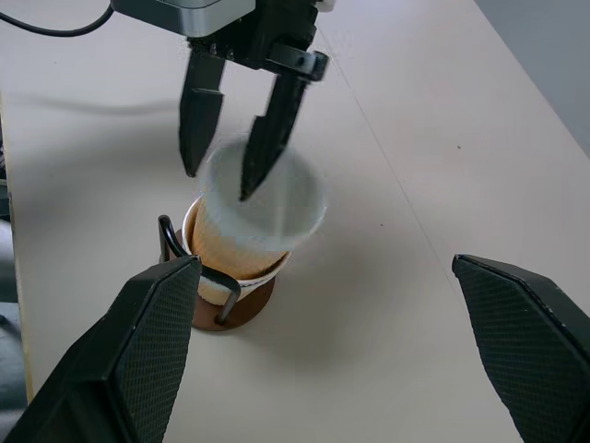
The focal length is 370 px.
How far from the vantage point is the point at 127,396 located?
0.199 feet

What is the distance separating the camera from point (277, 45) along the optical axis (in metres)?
0.17

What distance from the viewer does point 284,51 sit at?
0.17 metres

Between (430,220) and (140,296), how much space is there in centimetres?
41.2

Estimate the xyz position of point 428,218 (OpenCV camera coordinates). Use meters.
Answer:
(0.165, -0.005, 0.433)

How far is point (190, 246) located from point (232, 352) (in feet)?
0.33

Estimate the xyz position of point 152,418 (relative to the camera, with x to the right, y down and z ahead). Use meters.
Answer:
(-0.026, 0.038, 0.069)

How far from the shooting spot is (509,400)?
0.256ft

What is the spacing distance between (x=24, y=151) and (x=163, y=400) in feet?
1.13

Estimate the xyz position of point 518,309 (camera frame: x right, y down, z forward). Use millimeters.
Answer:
(48, 18, 75)

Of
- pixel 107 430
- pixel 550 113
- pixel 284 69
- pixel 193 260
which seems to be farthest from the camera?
pixel 550 113

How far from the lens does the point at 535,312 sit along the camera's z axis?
70mm

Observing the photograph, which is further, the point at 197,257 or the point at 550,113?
the point at 550,113

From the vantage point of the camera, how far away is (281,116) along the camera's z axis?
17.8 cm

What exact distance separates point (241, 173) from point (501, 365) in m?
0.15

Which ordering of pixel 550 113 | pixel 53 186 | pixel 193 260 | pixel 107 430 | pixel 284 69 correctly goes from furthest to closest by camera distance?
pixel 550 113 > pixel 53 186 > pixel 284 69 > pixel 193 260 > pixel 107 430

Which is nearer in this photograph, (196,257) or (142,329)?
(142,329)

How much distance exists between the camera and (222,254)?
0.22 metres

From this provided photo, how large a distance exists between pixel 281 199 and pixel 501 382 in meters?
0.15

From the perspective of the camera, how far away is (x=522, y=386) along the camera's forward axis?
7.4 centimetres

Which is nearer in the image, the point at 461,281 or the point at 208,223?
the point at 461,281

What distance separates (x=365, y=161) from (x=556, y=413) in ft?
1.30

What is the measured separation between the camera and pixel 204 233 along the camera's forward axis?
0.22 metres
